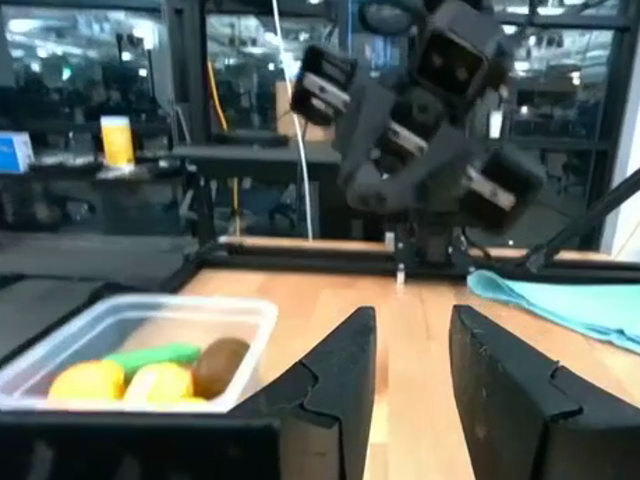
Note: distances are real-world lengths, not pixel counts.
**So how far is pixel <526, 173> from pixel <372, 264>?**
42.6 centimetres

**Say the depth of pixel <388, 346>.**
49.0 centimetres

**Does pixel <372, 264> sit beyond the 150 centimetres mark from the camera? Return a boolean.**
false

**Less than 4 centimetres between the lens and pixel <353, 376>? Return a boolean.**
false

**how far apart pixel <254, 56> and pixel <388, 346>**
325.5 centimetres

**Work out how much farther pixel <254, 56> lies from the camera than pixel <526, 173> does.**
307.0 centimetres

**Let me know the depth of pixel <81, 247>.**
342.1 centimetres

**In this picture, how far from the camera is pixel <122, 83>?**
366.5 centimetres

